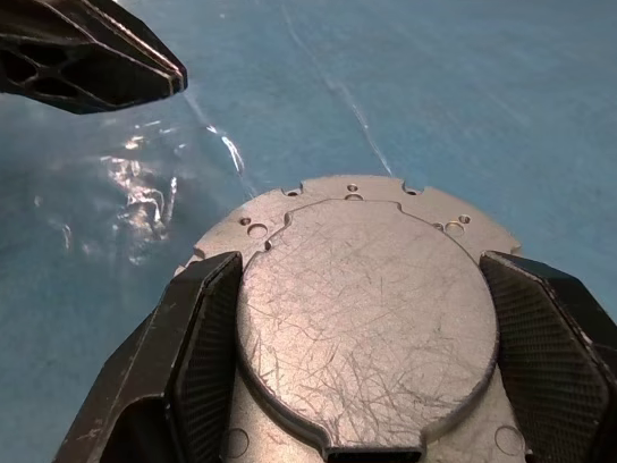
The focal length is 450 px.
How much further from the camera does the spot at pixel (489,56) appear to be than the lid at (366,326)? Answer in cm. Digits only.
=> 16.6
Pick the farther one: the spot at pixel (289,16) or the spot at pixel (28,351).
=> spot at pixel (289,16)
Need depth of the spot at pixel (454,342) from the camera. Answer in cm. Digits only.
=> 8.5
